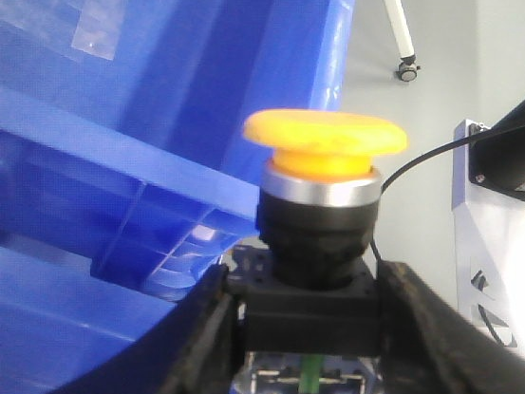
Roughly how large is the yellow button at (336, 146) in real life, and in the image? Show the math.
Real size ≈ 3.3 cm
Edge pixels: (250, 140), (398, 151)
Size in pixels = √((398 - 250)² + (151 - 140)²) = 148 px
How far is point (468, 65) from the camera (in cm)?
163.3
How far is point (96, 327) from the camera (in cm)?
14.0
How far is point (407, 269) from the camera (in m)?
0.110
